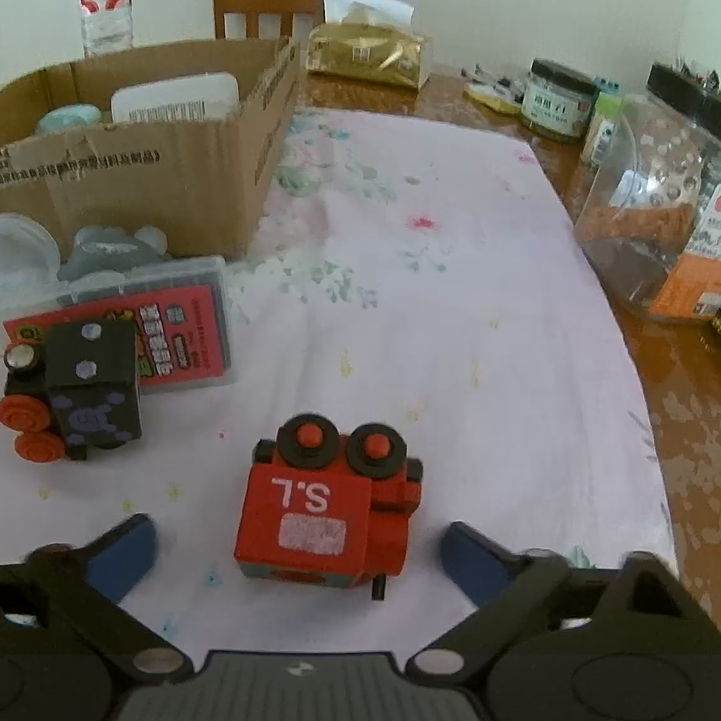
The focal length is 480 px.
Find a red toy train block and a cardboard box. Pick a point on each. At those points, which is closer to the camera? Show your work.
Red toy train block: pixel (332, 500), depth ≈ 13.0 cm
Cardboard box: pixel (197, 181), depth ≈ 18.7 cm
Comparison: 13.0 < 18.7
Closer to the camera: red toy train block
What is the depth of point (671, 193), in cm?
19.6
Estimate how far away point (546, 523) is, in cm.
15.5
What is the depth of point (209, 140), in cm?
17.2
